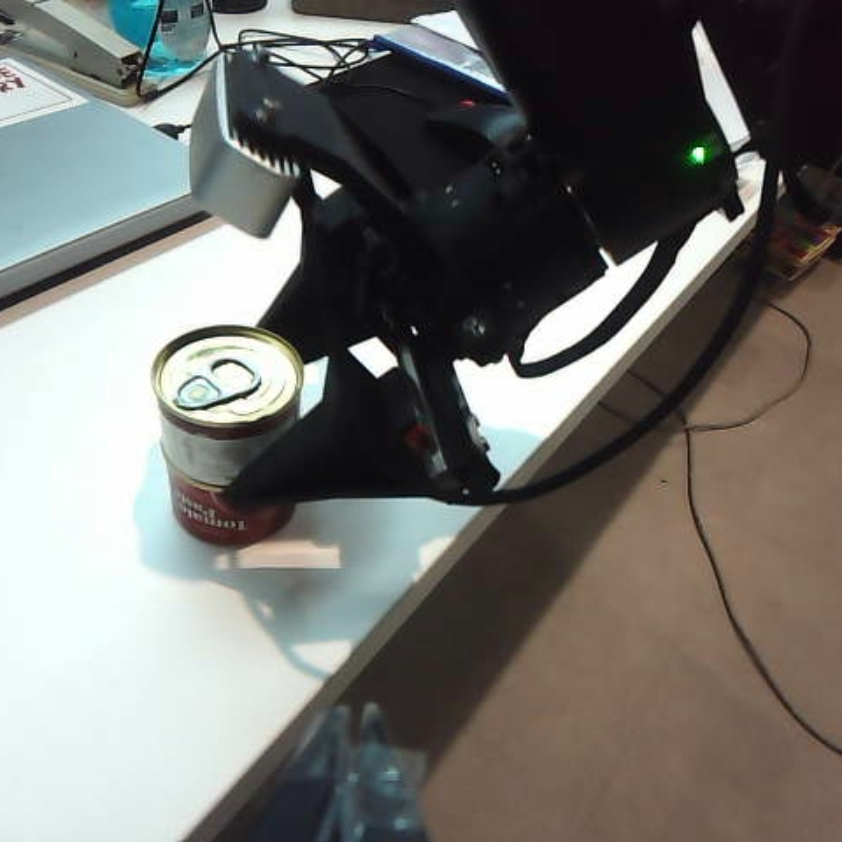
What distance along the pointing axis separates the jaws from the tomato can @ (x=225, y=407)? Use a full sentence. The fingertips would come level with the tomato can @ (x=225, y=407) after a forward move of 18.4 cm.
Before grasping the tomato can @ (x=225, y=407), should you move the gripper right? No
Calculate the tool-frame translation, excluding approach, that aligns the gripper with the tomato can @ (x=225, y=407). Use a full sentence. The alignment correction needed for the tomato can @ (x=225, y=407) in the tool frame is 6.5 cm to the left and 5.3 cm down.
